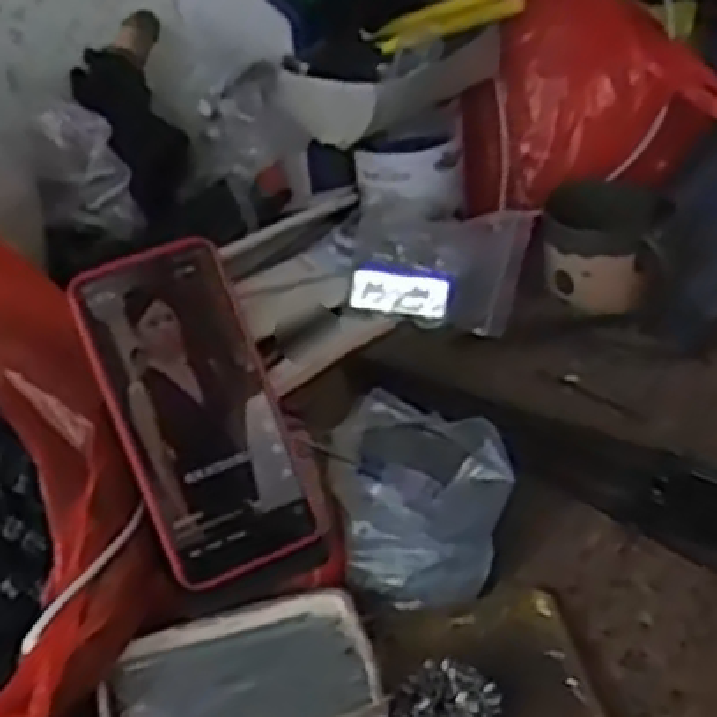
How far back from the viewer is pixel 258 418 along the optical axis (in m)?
0.561

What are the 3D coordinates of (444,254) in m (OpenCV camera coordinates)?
(0.063, -0.076, 0.827)

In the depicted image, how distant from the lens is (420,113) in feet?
2.967

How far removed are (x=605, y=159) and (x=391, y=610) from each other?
1.706 ft

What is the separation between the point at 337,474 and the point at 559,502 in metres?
0.135

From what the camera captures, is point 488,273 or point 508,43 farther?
point 508,43

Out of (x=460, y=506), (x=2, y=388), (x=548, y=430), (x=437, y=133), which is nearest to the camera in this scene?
(x=2, y=388)

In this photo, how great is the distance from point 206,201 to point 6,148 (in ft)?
0.506

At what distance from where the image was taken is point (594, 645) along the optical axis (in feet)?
1.870

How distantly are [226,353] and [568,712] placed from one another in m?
0.241

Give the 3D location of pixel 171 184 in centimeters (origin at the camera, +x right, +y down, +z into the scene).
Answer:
(-13.4, -12.5, 81.0)

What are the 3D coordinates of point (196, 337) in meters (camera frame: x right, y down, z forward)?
(-0.081, -0.011, 0.563)

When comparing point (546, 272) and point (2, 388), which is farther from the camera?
point (546, 272)

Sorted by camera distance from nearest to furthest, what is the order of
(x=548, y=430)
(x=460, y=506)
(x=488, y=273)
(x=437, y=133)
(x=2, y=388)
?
(x=2, y=388), (x=460, y=506), (x=548, y=430), (x=488, y=273), (x=437, y=133)

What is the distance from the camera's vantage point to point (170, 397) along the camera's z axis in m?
0.553

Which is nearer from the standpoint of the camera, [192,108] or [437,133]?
[192,108]

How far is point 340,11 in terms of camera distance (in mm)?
961

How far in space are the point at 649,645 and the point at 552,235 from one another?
1.186 feet

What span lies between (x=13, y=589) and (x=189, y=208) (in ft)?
1.252

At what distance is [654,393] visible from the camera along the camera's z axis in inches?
28.83

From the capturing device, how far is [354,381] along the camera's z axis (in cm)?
77.4

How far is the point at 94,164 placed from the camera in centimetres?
77.1

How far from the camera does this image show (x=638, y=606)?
1.940ft
